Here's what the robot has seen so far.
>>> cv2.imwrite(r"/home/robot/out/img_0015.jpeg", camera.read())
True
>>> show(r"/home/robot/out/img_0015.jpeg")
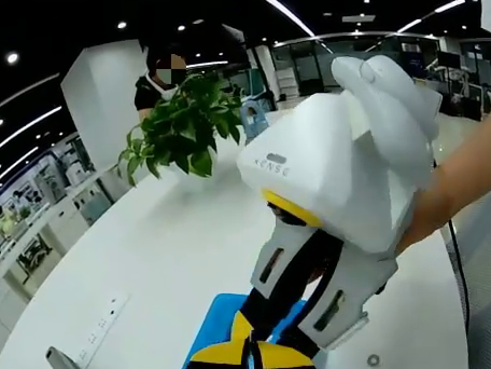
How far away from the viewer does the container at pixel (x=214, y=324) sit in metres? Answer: 0.244 m
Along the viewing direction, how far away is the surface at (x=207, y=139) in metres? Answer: 0.601 m
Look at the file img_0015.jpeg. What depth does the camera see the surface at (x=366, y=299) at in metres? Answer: 0.095 m
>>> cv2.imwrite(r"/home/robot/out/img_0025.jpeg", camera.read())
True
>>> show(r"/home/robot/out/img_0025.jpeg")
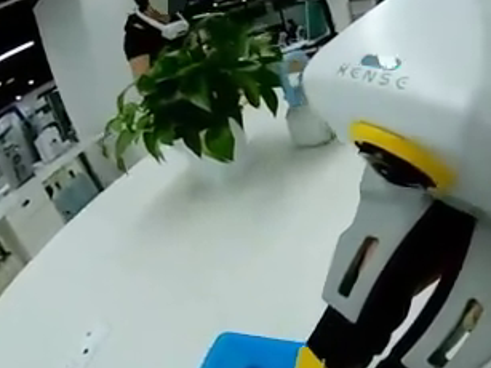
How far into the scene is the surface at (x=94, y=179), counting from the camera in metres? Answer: 3.410 m
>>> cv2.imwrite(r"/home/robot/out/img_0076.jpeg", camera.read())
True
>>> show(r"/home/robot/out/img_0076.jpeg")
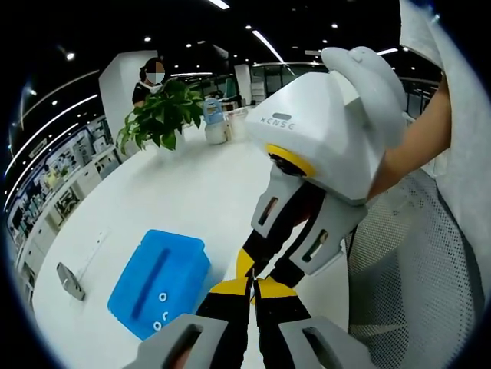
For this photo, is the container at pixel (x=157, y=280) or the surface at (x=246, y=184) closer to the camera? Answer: the container at pixel (x=157, y=280)
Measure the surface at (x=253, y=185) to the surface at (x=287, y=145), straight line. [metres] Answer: 0.339 m
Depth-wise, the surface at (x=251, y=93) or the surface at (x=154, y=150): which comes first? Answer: the surface at (x=154, y=150)
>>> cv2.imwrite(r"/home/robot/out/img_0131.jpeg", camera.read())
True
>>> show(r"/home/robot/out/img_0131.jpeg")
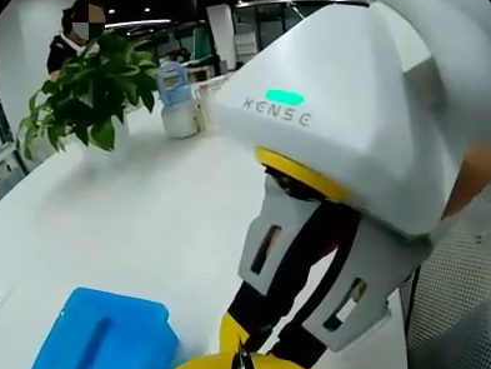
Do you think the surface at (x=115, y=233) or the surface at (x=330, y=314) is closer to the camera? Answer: the surface at (x=330, y=314)
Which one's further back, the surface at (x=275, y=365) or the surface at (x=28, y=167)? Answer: the surface at (x=28, y=167)
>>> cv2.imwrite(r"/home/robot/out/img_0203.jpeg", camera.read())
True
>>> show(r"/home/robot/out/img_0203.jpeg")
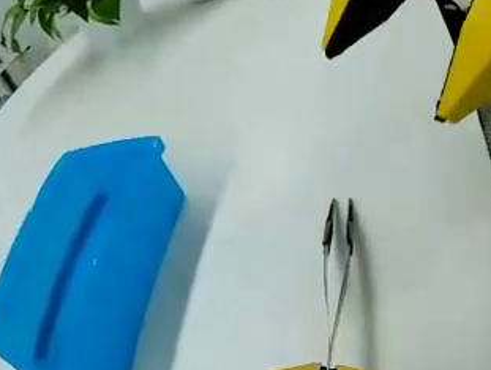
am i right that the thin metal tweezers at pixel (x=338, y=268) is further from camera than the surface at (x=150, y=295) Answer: no
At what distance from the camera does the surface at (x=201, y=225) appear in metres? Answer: 0.231 m
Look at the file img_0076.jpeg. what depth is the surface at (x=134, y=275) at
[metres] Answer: 0.190 m
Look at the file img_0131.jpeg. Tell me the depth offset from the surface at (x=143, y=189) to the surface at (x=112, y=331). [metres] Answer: -0.262 m
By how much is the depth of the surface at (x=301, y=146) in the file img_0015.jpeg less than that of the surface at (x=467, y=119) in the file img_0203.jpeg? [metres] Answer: 0.136 m
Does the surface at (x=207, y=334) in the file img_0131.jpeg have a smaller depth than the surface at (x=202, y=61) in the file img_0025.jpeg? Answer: yes
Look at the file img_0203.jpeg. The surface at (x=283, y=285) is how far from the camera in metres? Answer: 0.181 m
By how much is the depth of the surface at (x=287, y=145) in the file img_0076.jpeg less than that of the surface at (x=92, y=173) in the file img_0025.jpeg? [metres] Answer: 3.351 m
